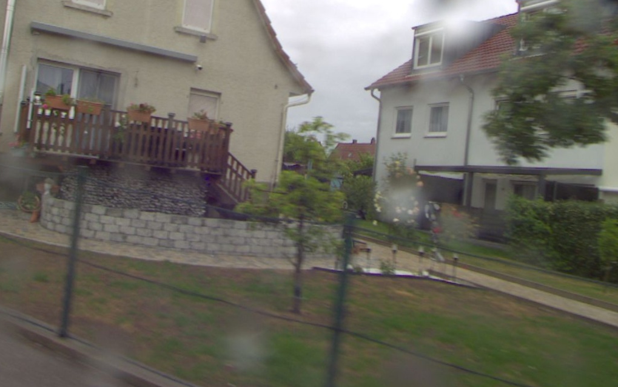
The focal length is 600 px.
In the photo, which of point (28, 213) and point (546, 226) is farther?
point (546, 226)

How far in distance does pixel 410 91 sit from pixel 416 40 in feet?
6.91

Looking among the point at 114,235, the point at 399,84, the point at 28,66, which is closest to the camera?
the point at 114,235

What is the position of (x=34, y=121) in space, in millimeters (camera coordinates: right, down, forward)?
(-5026, -1266, 10474)

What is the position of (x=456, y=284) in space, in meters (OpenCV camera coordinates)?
(2.34, 1.39, 10.06)

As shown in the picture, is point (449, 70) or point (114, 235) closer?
point (114, 235)

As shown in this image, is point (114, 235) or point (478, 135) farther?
point (478, 135)

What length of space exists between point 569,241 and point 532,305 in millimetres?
5882

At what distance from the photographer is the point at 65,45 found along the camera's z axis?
1315cm

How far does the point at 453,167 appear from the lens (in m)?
20.6

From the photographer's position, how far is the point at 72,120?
1334 cm

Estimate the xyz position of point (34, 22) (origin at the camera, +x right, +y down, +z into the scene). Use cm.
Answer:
(-610, -362, 1253)

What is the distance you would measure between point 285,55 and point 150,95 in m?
3.88

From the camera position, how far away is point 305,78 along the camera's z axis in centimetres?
1652

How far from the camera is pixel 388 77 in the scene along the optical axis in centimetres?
2661

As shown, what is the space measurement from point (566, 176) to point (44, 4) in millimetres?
14239

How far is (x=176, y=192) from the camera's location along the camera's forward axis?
12368 millimetres

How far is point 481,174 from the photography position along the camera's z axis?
18.8 meters

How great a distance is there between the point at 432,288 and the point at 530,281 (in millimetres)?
2860

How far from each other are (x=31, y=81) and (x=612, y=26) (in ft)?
38.0

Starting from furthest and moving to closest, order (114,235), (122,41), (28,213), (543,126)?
(122,41) > (28,213) > (114,235) > (543,126)

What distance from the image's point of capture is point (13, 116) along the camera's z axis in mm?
12686

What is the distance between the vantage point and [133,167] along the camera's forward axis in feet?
41.1
